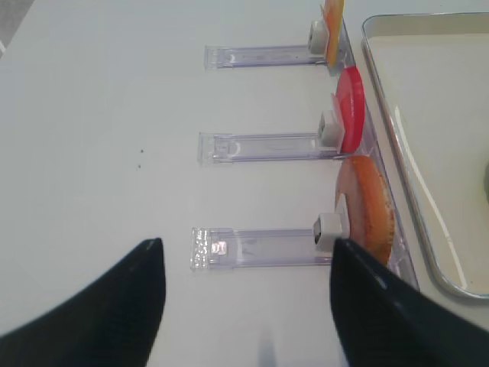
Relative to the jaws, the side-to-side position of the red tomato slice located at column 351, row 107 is 3.8 in to the right.
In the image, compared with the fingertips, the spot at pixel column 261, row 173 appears higher.
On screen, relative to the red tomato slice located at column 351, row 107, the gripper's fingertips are lower.
